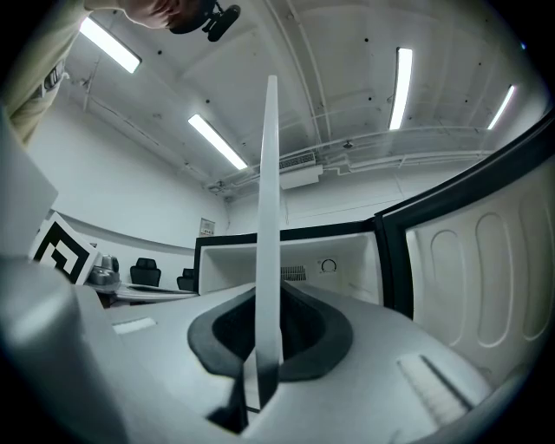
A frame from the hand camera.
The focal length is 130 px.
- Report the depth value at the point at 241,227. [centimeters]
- Around 344.7 centimeters.
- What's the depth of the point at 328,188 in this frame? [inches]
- Around 108.8 inches.
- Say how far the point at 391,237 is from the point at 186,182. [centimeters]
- Around 337.6 centimeters.
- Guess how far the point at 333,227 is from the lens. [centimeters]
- Around 22.6 centimeters.
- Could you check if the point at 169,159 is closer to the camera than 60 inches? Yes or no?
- No.
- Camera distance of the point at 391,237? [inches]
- Around 5.9 inches.
